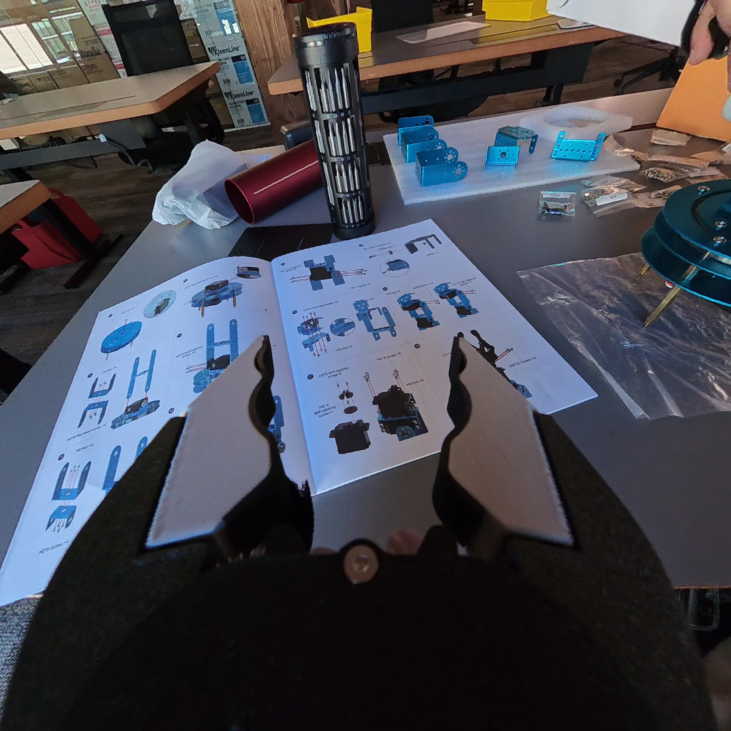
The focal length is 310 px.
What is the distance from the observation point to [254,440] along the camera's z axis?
0.079m

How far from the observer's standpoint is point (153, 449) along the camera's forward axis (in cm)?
7.7

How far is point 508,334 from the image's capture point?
265 millimetres

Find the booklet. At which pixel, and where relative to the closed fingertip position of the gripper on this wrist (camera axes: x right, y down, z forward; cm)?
(356,356), offset (-0.8, 0.7, 11.5)

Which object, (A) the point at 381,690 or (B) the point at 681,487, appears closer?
(A) the point at 381,690

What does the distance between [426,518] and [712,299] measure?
9.18 inches

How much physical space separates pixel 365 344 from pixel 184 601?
9.30 inches

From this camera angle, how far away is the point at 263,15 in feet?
5.884

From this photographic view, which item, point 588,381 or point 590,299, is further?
point 590,299

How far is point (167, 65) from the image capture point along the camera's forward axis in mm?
1838

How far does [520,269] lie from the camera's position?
12.39 inches

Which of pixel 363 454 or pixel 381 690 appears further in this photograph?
pixel 363 454

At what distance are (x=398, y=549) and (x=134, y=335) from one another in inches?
12.52

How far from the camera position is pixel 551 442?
79 mm

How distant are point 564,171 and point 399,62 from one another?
36.45 inches

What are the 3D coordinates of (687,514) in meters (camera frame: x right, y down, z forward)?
(0.181, 0.083, 0.172)

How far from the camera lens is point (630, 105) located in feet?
1.793

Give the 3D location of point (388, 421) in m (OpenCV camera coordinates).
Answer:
(0.017, 0.041, 0.227)
